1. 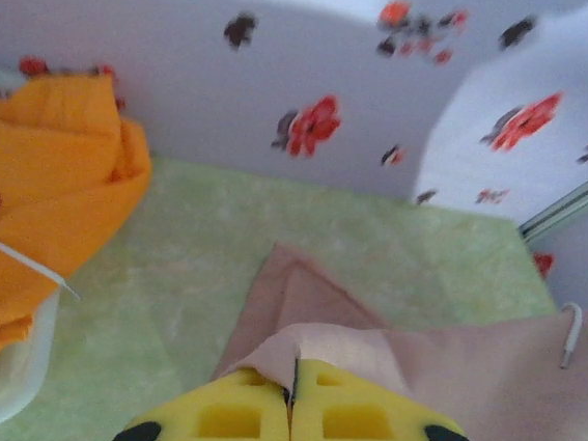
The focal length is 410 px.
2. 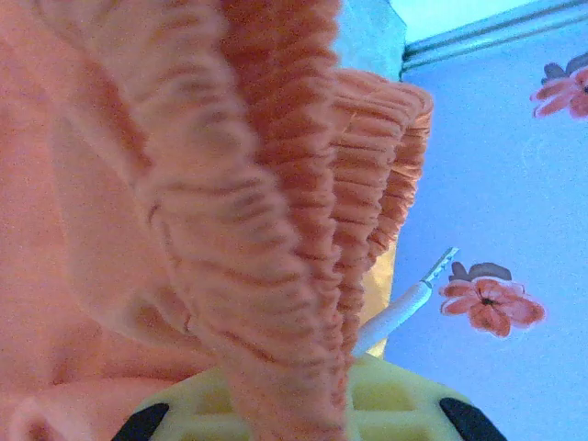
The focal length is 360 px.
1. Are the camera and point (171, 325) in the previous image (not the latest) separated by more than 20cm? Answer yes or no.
Yes.
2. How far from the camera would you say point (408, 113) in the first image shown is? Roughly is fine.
Around 59cm.
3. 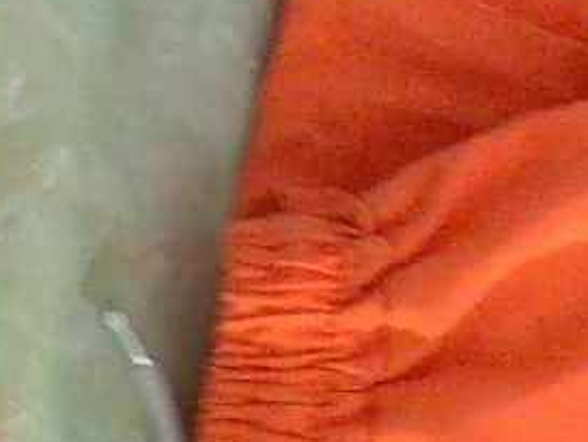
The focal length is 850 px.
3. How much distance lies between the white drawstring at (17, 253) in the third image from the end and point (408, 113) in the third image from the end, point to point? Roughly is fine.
Around 50cm.
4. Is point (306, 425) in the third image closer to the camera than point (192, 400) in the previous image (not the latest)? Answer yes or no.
No.
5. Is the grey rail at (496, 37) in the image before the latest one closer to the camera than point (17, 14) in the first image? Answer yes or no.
No.
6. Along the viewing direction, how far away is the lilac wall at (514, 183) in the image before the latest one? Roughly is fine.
Around 45cm.
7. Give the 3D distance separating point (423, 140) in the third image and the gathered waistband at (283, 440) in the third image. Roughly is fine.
Around 10cm.
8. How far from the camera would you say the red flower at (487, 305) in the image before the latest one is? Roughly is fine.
Around 44cm.
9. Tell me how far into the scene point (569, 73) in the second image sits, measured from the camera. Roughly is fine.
Around 43cm.
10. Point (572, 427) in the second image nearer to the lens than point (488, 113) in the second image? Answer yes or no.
Yes.
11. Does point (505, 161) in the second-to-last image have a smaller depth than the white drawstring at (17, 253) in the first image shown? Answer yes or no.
No.
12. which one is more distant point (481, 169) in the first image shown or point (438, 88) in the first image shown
Point (481, 169) in the first image shown.
